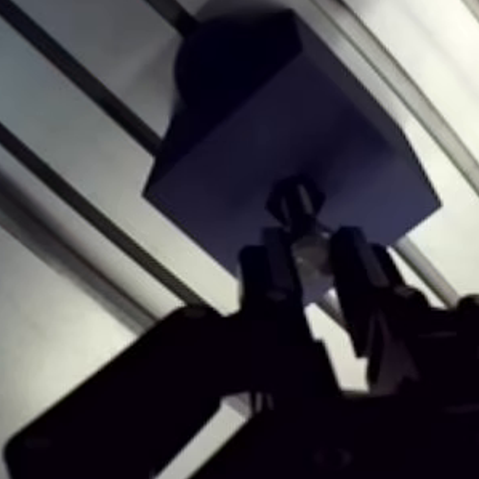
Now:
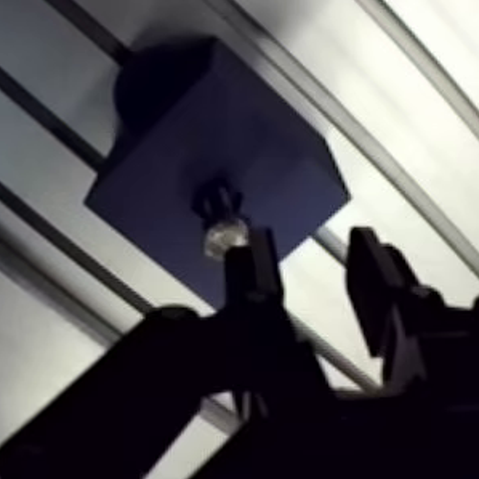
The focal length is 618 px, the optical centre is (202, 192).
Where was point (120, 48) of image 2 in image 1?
[184, 17]
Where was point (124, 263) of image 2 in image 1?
[170, 250]
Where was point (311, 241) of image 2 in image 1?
hidden
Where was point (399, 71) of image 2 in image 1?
out of view
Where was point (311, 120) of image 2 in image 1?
[389, 108]
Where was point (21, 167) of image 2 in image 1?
[62, 141]
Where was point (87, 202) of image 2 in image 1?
[145, 194]
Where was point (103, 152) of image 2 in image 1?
[159, 132]
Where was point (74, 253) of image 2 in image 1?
[116, 236]
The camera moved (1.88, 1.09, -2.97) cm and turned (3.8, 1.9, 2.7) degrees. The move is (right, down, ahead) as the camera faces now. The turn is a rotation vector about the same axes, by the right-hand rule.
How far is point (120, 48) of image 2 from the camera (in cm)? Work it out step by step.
Match in image 1: (184, 17)
Lens distortion: too large to triangulate
Estimated depth ≈ 28.8 cm
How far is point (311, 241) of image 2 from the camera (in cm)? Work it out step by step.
Match in image 1: hidden, so can't triangulate
Estimated depth ≈ 32.0 cm
